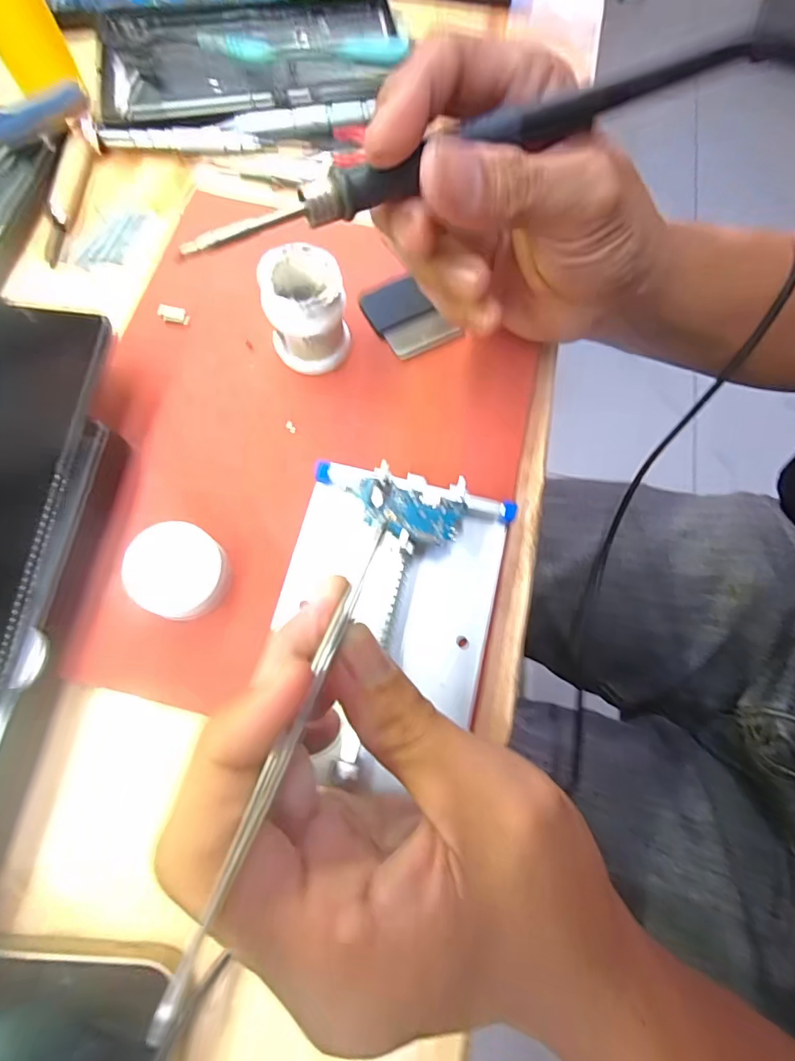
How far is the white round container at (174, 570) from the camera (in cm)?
19.3
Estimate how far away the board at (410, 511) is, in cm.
19.4
